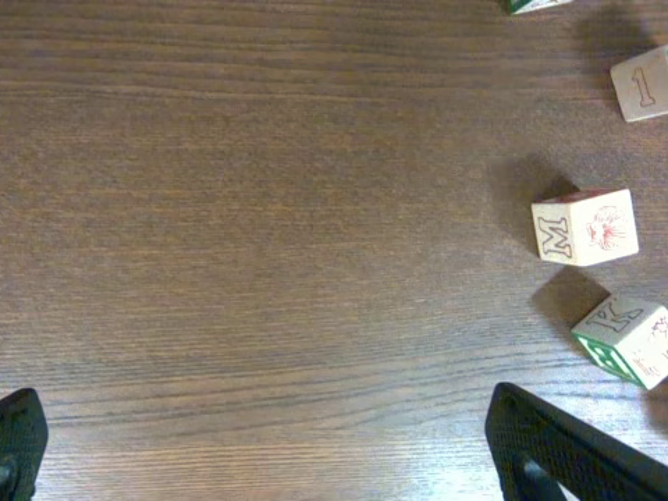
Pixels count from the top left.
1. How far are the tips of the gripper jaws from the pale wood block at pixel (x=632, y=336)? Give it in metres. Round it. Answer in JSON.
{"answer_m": 0.21}
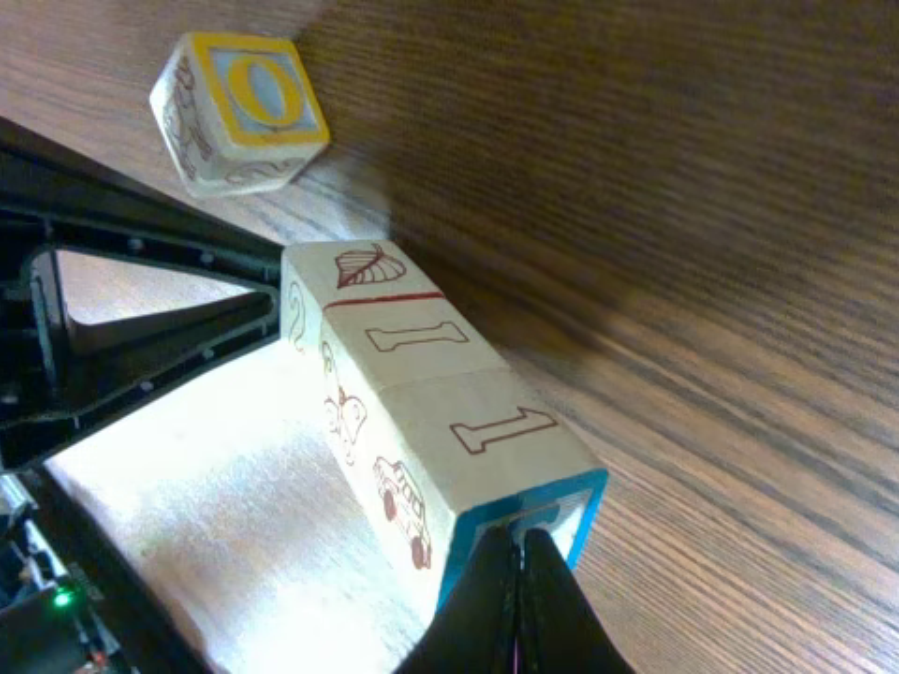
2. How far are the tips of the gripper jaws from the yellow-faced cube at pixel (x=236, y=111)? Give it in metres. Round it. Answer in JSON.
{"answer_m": 0.13}
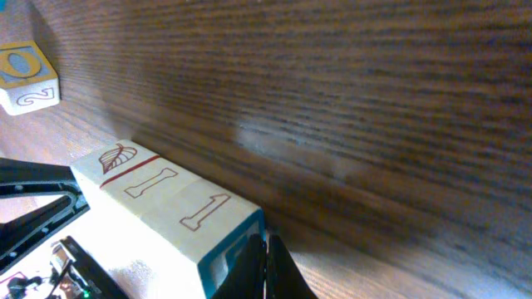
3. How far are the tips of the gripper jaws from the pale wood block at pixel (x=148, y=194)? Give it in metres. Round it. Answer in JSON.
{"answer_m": 0.05}
